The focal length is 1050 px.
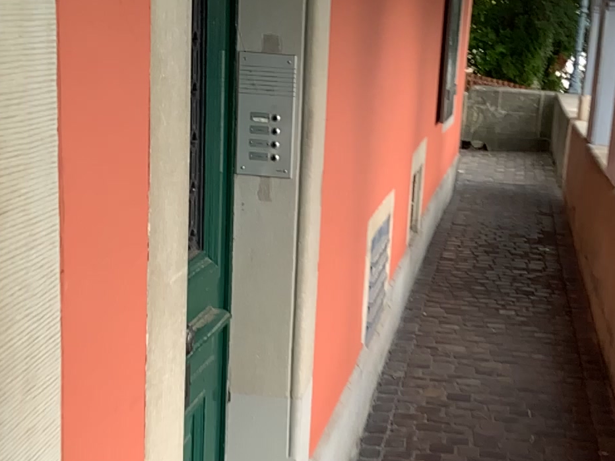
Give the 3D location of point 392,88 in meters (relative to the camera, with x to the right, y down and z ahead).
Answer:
(0.32, -0.53, 3.98)

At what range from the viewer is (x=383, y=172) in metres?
3.97

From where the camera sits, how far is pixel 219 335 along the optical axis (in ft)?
8.08

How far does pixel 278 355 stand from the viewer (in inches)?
102

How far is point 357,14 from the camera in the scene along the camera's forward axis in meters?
3.14

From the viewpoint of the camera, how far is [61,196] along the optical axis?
1038 millimetres

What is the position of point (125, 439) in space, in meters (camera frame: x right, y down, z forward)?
(-0.22, 0.25, 1.26)

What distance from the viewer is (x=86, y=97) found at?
1069mm

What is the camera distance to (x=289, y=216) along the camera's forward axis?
2.56 m

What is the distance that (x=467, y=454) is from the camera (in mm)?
3600

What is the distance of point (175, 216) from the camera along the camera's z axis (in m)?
1.43

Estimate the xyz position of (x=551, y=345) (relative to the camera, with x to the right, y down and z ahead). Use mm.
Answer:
(1151, 542, 4897)
